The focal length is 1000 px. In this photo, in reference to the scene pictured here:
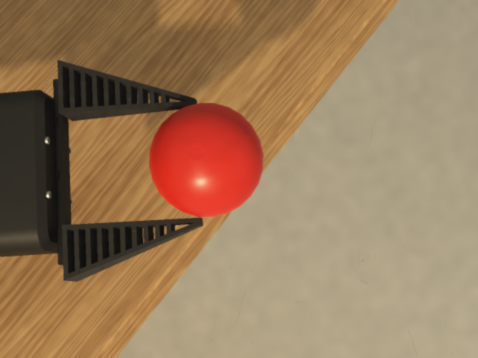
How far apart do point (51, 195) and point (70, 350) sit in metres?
0.153

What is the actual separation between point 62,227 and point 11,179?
4.3 centimetres

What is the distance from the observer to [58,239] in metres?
0.625

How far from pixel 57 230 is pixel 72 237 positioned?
0.010m

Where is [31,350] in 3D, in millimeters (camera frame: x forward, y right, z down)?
(720, -150, 124)

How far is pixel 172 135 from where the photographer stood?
59.5 centimetres

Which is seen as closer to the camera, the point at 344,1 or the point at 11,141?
the point at 11,141

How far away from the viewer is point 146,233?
61.6 centimetres

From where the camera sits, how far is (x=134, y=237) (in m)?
0.616

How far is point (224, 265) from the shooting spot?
1563mm

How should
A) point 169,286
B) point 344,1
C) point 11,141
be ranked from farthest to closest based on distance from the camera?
point 344,1 → point 169,286 → point 11,141

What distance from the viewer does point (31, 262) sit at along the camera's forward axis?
0.753 meters

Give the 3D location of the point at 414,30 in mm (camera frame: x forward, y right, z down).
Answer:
(1749, 307, -261)

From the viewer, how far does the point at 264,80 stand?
32.12 inches

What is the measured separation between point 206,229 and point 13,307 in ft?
0.508

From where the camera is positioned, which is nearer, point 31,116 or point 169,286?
point 31,116

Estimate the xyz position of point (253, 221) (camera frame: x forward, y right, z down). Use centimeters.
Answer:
(159.6, 2.3, 6.8)

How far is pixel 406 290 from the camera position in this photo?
1521mm

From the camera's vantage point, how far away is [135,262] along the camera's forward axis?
74.7cm

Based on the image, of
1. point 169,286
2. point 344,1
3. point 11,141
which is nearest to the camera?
point 11,141

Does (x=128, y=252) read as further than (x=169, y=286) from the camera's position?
No

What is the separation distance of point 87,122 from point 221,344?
29.90 inches

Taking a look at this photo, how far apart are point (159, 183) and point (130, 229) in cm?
4.5
